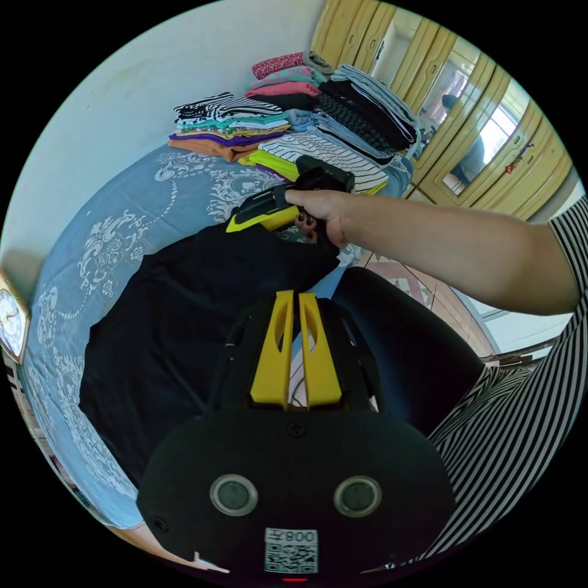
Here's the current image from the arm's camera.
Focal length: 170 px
How far is pixel (221, 339) from me, looking through this camera? (in m) Round it. Tell me briefly.
Its depth is about 0.38 m.

How far is pixel (207, 379) from me, looking through this camera? (in m) Round it. Tell me briefly.
Its depth is about 0.34 m.

How far is pixel (229, 244) from me, looking through this camera? (in m) Round it. Tell me briefly.
Its depth is about 0.44 m.

How far is pixel (367, 189) from me, looking through this camera? (in m) Round it. Tell me briefly.
Its depth is about 0.59 m.

dist pixel (207, 379) to pixel (229, 244)? (in m) Round it. Tell me briefly.
0.35 m

How far is pixel (221, 339) away from pixel (367, 189)? (in m) Round it. Tell me briefly.
Around 0.75 m, point to point.

